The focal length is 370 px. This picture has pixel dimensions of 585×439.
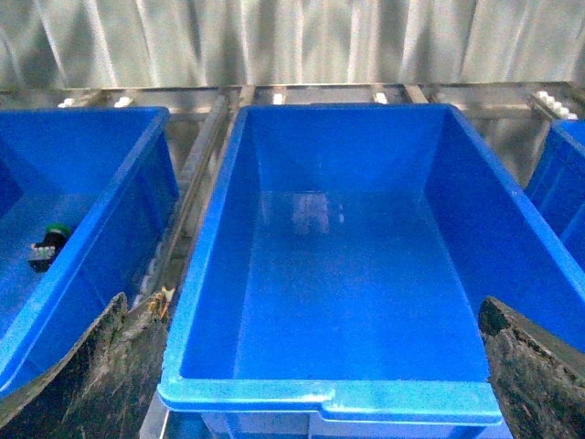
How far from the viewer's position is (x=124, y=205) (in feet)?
1.579

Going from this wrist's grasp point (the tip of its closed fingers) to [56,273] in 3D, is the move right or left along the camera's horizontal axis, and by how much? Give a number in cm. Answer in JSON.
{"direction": "left", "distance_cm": 23.2}

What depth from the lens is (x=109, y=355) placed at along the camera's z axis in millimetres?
76

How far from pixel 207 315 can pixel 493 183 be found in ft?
1.233

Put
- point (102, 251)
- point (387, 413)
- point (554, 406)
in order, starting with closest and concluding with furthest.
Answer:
point (554, 406)
point (387, 413)
point (102, 251)

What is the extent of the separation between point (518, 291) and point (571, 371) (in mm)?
365

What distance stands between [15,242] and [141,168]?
0.299 meters

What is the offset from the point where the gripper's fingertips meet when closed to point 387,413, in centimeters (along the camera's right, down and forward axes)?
(5.0, 9.3, 12.0)

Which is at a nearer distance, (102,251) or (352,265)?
(102,251)

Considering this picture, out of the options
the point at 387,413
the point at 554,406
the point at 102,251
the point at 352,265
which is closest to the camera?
the point at 554,406

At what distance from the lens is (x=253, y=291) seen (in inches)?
21.27

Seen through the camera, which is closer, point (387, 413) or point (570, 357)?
point (570, 357)

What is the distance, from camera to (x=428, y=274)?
55.2 centimetres

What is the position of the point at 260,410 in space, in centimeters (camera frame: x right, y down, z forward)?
(-2.1, 12.3, 23.8)

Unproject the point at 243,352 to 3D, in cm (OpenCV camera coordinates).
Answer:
(-6.2, 16.2, 45.9)

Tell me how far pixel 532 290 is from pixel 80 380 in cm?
40.4

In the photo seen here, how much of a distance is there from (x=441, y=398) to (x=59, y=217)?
713 mm

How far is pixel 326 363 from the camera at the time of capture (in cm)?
44.7

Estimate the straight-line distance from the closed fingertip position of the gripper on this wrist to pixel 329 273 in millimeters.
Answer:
467

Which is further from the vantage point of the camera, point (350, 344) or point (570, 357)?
point (350, 344)

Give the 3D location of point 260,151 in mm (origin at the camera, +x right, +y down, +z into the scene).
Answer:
(-61, -138, 693)

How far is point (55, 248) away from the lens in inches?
22.85

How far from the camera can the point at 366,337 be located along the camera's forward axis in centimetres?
47.2

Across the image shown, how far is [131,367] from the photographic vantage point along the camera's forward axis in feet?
0.268

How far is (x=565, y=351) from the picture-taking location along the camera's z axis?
0.245ft

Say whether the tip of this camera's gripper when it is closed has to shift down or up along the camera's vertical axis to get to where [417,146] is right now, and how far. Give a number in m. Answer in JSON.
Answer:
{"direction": "up", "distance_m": 0.164}
